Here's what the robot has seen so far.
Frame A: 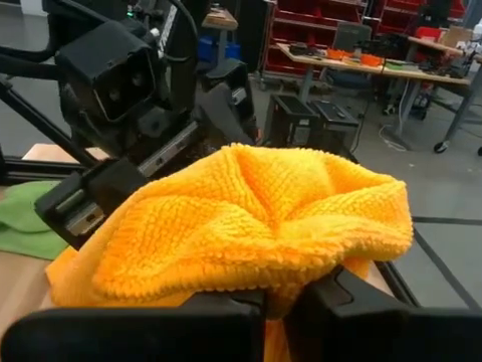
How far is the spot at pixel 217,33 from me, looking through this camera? ~113.9 inches
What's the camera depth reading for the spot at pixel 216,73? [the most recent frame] ~9.7 inches
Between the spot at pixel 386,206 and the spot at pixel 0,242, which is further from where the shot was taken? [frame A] The spot at pixel 0,242
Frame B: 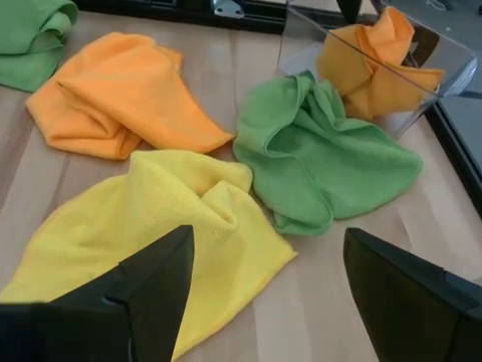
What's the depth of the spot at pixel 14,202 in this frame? ~12.1 inches
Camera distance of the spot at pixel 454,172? ~17.1 inches
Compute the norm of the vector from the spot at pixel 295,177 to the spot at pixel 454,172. ~9.7 inches
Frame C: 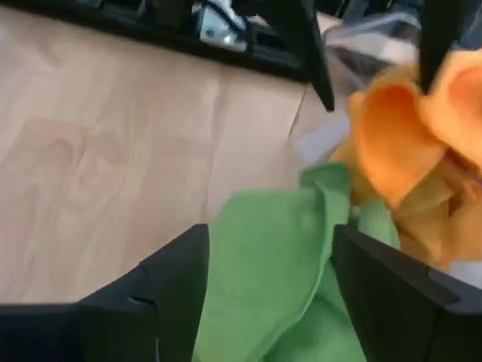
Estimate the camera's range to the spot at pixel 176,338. ~2.8 inches
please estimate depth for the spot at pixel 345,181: ~8.3 inches
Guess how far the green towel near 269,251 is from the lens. ~7.0 inches
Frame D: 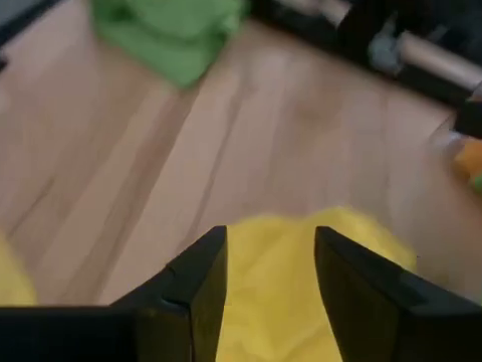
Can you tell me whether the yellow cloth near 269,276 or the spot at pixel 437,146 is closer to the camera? The yellow cloth near 269,276
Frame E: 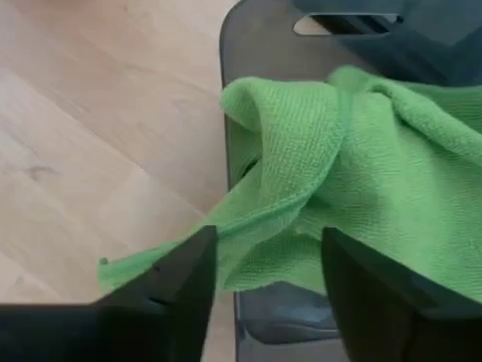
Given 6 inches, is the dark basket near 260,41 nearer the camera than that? Nope
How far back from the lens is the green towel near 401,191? ~5.7 inches
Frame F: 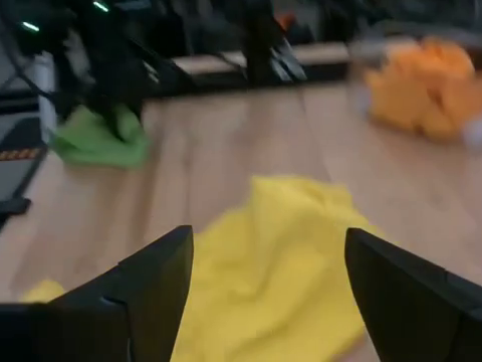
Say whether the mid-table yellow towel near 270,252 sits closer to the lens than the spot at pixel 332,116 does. Yep
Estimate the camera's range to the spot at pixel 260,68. ~23.8 inches
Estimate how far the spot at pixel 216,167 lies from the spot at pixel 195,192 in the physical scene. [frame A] ~0.4 inches
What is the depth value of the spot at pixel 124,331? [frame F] ~2.2 inches
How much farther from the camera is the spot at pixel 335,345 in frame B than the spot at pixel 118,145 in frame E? 2.8 inches
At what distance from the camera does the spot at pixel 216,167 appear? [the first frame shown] ~3.7 inches
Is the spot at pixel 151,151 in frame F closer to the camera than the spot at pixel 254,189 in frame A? Nope
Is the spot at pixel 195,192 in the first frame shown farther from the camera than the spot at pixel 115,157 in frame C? Nope
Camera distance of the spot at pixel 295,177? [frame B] ~13.7 inches
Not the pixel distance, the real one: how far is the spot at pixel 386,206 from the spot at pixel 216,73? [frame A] ~7.3 inches
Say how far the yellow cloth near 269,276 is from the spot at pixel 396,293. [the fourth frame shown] ~6.9 inches
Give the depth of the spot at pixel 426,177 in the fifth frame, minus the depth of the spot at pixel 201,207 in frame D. -4.8 inches
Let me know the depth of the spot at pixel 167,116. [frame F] ~22.5 inches
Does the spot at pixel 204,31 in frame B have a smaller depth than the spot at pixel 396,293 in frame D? Nope
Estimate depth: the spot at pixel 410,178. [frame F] ~16.4 inches
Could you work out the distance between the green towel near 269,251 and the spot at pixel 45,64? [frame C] ~9.8 inches
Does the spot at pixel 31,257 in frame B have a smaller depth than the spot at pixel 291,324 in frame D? Nope
